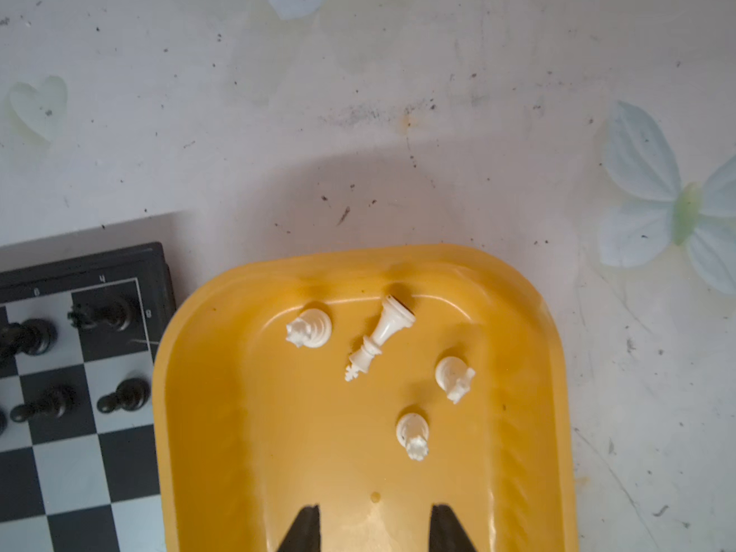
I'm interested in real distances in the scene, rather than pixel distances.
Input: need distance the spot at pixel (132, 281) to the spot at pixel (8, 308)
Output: 6.8 centimetres
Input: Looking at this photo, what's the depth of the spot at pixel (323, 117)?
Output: 21.8 centimetres
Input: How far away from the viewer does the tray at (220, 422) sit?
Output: 18.4 centimetres
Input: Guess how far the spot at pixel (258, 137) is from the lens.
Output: 21.9 centimetres
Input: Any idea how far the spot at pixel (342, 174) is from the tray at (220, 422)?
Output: 13.9 centimetres
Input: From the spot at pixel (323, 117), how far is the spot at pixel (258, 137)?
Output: 3.8 centimetres
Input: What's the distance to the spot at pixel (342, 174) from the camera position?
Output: 21.6 centimetres
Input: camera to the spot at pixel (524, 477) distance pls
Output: 17.1 centimetres
